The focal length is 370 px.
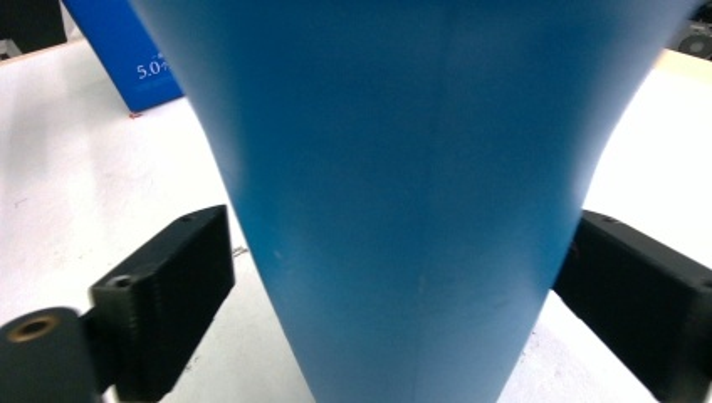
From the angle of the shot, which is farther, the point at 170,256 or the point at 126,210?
the point at 126,210

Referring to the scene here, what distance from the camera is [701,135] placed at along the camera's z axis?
229 millimetres

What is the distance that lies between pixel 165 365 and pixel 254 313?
0.346ft

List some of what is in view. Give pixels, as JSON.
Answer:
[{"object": "bottle", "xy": [403, 209]}]

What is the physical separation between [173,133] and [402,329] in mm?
266

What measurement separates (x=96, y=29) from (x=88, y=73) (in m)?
0.145

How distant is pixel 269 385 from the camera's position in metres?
0.148

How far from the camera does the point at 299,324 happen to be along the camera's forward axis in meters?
0.088

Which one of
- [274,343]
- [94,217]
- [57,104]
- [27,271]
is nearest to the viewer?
[274,343]

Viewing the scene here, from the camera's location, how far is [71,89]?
0.347 meters

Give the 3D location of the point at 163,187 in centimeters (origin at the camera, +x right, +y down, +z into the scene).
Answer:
(-12.5, -0.9, 23.7)

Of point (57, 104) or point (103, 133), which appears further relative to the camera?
point (57, 104)

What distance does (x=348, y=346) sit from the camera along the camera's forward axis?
0.275ft

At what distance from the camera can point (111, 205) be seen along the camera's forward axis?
0.230 m

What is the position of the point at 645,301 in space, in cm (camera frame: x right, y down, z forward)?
(5.5, 1.9, 6.8)

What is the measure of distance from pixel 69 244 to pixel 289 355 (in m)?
0.153

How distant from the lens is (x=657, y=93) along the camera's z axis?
26.5 cm

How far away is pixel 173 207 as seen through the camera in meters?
0.223
